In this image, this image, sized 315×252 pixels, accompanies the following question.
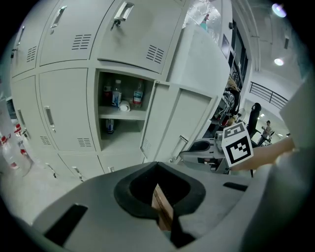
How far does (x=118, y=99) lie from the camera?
1.374 ft

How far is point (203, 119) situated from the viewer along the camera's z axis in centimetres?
18.6

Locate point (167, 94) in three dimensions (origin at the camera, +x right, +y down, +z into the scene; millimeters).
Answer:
(41, -119, 271)

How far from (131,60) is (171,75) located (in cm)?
19.6

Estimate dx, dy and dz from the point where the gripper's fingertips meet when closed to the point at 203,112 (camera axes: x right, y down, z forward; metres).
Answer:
(0.120, -0.091, 0.078)

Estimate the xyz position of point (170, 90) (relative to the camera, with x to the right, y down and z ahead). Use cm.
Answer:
(4.8, -13.0, 25.8)

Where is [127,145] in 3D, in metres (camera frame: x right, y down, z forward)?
(-0.212, 0.138, 0.491)

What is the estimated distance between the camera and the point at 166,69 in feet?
0.928

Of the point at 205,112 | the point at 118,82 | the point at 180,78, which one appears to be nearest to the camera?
the point at 205,112

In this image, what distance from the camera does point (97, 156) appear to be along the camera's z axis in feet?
1.222

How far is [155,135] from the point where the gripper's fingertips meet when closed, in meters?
0.237

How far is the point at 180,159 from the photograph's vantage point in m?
0.224

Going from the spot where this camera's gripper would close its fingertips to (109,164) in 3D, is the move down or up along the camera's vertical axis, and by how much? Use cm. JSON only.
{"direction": "down", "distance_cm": 23.2}

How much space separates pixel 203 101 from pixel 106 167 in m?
0.700

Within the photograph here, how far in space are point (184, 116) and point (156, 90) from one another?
0.600 feet

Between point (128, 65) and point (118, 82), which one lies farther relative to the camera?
point (118, 82)

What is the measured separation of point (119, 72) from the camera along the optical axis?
23.2cm

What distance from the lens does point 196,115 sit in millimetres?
201

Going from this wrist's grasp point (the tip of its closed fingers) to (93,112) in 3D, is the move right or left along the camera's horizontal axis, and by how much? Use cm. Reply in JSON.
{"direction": "left", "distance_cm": 27.7}

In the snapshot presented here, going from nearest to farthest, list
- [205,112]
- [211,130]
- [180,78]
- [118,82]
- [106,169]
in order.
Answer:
[205,112], [180,78], [118,82], [106,169], [211,130]

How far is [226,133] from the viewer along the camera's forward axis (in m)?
0.137

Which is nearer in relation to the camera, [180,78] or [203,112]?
[203,112]

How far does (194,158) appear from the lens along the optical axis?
178mm

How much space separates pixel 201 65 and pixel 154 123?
1.239 ft

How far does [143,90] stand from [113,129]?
1.228ft

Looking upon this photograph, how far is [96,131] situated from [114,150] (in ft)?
0.584

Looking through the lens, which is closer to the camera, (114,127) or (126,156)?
(126,156)
